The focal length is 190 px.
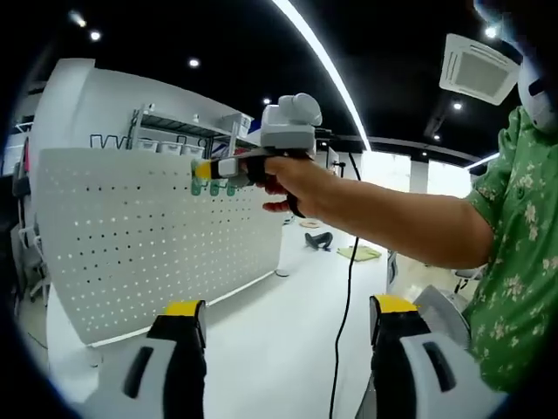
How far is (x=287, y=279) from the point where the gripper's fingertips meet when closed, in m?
0.552

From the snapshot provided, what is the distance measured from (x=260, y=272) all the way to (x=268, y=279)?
44 mm

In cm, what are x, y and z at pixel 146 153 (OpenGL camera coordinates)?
(-24.3, 10.6, -24.1)

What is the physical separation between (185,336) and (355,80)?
338.7 centimetres

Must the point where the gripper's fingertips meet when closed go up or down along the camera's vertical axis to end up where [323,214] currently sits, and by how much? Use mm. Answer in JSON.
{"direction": "up", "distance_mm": 50}

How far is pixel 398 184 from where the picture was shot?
4.976 meters

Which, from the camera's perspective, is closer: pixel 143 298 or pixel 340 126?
pixel 143 298

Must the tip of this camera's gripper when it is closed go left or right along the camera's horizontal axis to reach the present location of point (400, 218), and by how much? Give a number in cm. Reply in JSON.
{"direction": "right", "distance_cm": 12.7}

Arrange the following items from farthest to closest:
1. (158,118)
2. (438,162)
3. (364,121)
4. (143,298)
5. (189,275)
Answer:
(438,162) > (364,121) > (158,118) > (189,275) > (143,298)

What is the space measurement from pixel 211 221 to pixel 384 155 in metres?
6.105

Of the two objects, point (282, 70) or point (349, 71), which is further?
point (282, 70)

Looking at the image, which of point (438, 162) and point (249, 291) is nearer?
point (249, 291)

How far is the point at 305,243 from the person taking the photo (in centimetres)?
111.3

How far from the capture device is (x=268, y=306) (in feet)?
1.546

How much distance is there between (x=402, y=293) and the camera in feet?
6.041

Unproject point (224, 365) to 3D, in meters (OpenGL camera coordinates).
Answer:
(-0.115, -0.286, -0.247)

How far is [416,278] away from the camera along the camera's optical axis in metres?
2.250

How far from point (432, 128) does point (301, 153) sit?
4.748 metres

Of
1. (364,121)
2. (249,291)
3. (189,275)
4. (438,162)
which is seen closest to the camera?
(189,275)

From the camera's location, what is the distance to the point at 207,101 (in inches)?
103.88

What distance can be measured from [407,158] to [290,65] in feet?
15.470

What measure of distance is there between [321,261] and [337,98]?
134.41 inches

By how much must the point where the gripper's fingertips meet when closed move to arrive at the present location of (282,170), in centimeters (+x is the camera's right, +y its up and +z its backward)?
(0.0, 10.0, -8.1)

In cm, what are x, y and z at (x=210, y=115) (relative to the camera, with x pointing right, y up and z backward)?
(-134.4, 177.1, -278.4)

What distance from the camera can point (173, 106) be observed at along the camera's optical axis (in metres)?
2.115

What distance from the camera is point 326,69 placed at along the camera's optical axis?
1657 mm

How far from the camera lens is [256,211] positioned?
54.6 cm
